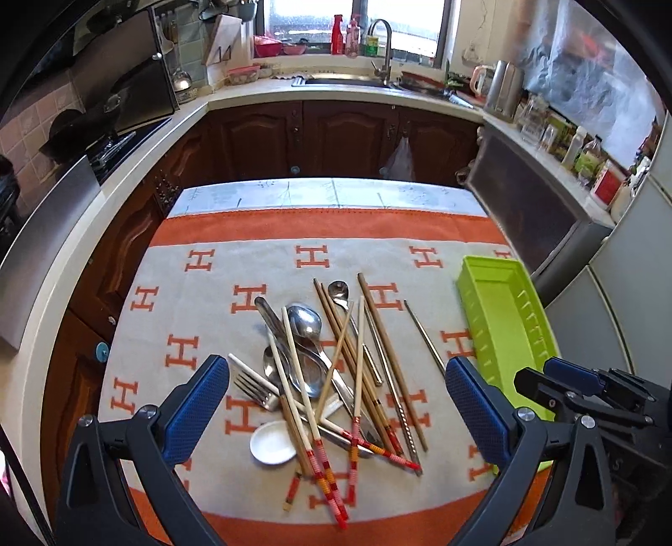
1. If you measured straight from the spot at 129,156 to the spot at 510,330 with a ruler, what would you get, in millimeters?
843 millimetres.
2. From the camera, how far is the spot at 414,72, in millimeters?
1016 millimetres.
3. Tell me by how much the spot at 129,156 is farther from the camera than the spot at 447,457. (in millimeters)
203 millimetres.
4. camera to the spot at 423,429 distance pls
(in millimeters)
235 millimetres.
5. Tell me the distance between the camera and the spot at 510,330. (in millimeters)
308 millimetres.
